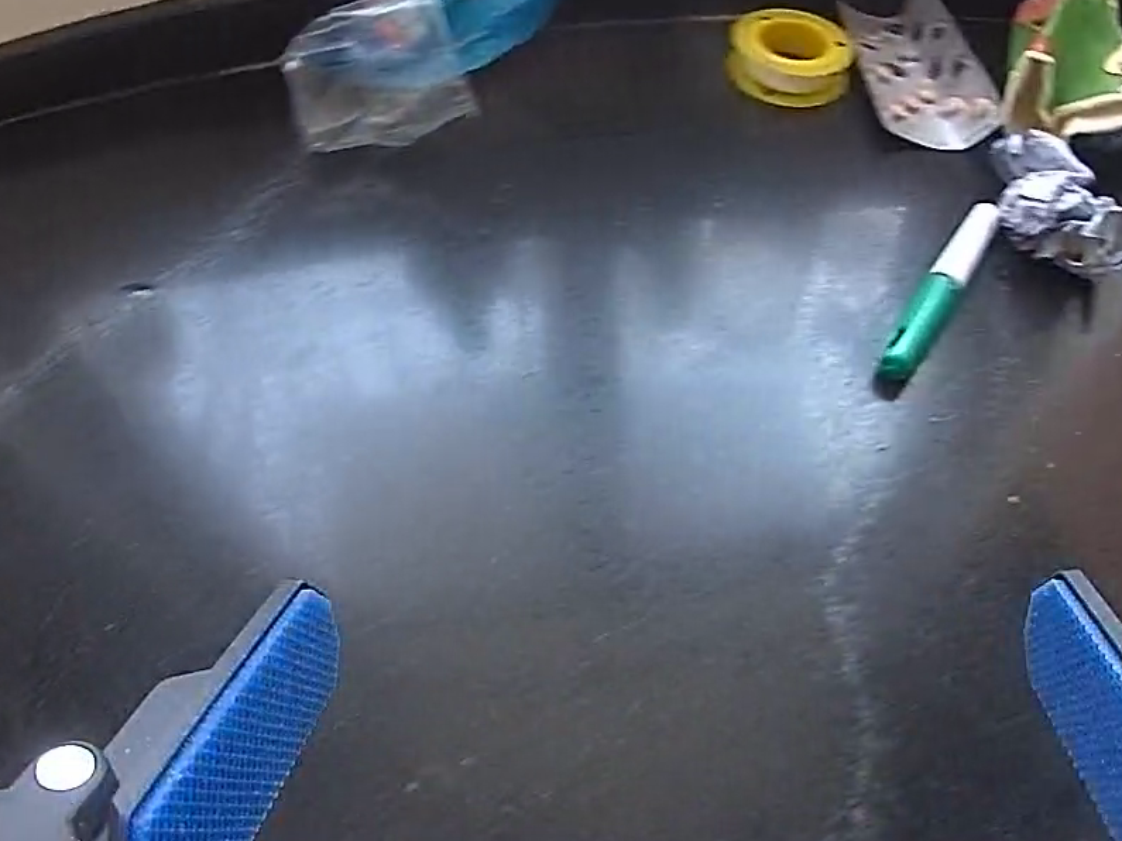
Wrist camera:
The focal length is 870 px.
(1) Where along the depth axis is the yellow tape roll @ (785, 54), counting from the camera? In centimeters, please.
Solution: It's 40.1 centimeters away.
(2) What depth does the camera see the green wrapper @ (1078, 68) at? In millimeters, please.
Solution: 357 millimeters or so.
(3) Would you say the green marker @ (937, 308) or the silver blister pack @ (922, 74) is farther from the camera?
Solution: The silver blister pack.
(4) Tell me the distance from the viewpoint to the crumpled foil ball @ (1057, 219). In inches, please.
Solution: Approximately 12.4 inches.
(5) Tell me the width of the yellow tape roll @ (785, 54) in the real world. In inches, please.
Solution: Roughly 2.2 inches.
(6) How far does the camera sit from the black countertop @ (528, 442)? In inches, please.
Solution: 10.7 inches, roughly.
